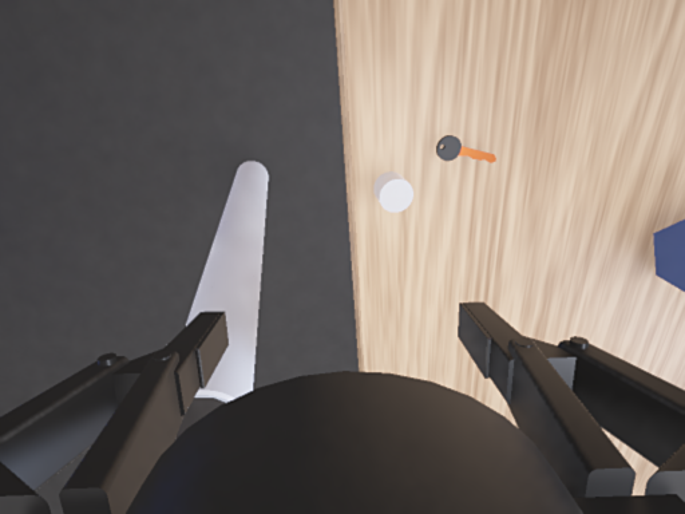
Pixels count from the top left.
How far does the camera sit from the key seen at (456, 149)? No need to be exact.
317 millimetres.
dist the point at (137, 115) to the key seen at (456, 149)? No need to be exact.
1006 millimetres.
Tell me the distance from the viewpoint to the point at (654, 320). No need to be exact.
443 millimetres.
